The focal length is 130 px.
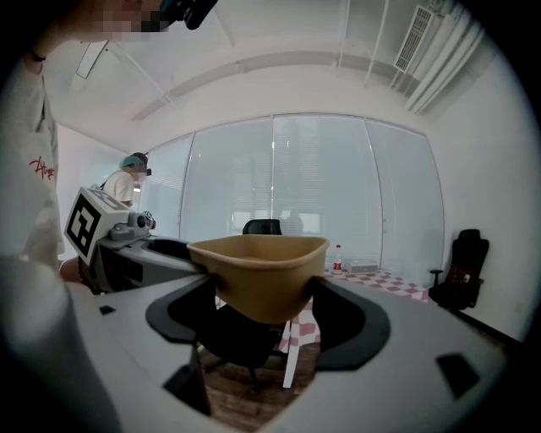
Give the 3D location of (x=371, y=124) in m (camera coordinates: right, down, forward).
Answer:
(1.206, -1.049, 1.021)

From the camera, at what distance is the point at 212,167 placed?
132.6 cm

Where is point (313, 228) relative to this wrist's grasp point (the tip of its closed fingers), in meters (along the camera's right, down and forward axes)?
(0.428, 0.057, 0.988)

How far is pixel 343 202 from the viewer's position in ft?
3.459

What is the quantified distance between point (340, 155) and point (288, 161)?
523mm

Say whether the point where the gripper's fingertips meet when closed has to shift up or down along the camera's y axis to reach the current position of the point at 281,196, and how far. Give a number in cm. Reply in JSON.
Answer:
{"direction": "up", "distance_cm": 23.7}

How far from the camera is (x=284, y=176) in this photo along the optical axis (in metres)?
1.178

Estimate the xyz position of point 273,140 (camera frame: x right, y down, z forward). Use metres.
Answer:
(0.079, -0.796, 1.225)

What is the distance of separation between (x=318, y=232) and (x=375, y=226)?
57.0 centimetres

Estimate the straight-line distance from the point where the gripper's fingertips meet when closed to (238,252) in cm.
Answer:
5.6

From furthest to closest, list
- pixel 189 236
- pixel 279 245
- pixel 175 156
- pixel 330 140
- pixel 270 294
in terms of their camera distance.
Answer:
pixel 175 156
pixel 189 236
pixel 330 140
pixel 279 245
pixel 270 294

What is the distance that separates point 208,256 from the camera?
0.086 metres

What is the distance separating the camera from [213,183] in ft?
4.281

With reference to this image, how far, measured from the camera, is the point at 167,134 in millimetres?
1552

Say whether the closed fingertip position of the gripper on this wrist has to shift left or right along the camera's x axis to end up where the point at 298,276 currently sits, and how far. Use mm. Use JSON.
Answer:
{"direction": "right", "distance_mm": 26}

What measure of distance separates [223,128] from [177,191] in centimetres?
97.2

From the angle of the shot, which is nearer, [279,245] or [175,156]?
[279,245]

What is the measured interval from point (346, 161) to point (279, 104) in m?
1.028

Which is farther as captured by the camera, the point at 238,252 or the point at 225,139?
the point at 225,139

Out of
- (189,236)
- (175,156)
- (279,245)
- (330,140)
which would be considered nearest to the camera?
(279,245)

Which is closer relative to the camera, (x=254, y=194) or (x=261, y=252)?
(x=261, y=252)

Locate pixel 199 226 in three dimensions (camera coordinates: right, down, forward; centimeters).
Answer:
(-71.3, 10.5, 128.9)

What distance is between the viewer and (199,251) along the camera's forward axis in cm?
9.5

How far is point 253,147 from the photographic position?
125.9 centimetres

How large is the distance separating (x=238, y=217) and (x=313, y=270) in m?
1.180

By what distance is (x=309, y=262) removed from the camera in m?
0.072

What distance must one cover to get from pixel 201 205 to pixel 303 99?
5.718 ft
